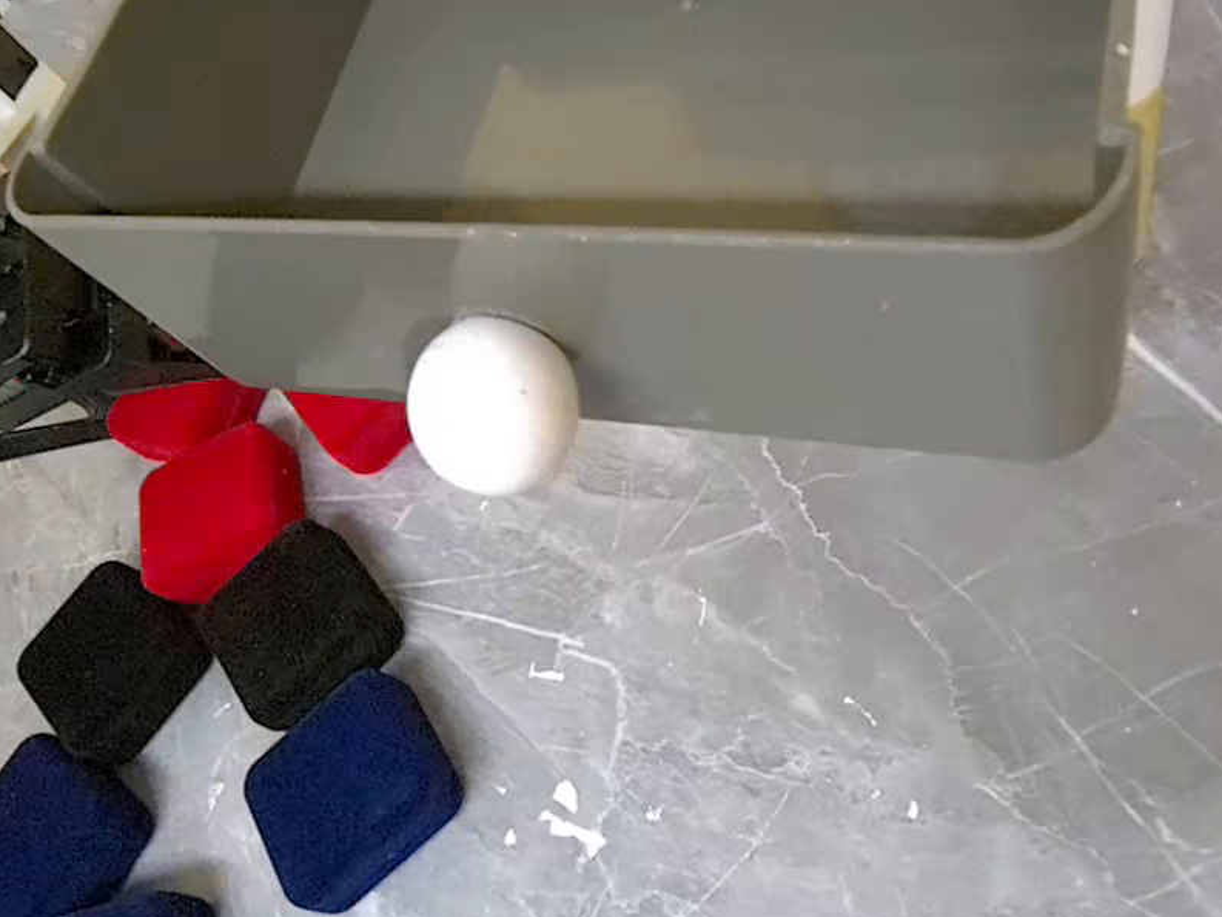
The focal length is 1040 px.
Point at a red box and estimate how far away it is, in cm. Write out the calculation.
Location: (227, 489)
Edge pixels: (141, 569), (285, 444)
Span in pixels = √((285 - 141)² + (569 - 444)²) = 191 px
Real span ≈ 6.9 cm
Distance = focal length · real span / span in pixels = 1040 · 6.9 / 191 = 37.6 cm
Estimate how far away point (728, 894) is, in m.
0.304
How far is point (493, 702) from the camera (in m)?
0.353
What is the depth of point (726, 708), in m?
0.326
